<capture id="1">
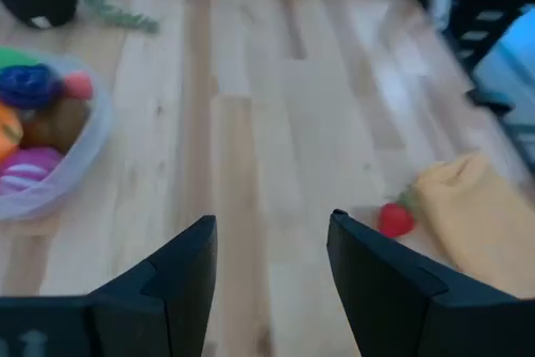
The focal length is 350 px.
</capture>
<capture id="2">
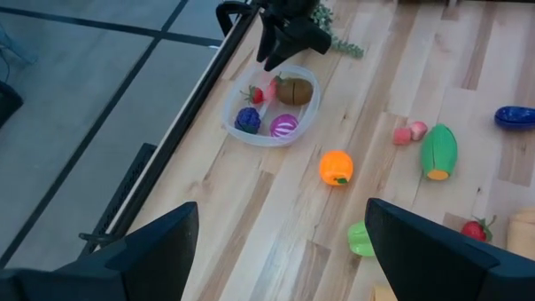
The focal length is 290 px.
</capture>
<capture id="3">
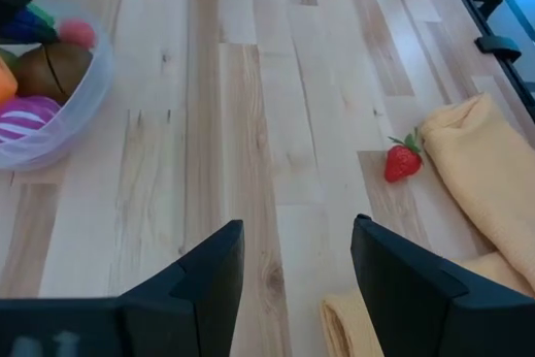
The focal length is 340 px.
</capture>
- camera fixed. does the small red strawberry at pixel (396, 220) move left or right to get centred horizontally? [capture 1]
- Left
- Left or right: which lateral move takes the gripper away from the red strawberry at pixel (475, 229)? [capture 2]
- Left
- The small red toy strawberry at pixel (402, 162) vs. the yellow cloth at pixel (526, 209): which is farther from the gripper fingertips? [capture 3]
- The yellow cloth
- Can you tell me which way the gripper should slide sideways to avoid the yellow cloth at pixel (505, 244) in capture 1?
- Left
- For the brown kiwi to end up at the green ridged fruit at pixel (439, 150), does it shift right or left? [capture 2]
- Right
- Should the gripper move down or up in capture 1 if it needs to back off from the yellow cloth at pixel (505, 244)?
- Up
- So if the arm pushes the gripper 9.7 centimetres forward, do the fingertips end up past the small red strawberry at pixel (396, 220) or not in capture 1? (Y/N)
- N
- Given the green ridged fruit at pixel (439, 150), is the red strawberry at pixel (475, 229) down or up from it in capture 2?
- Down
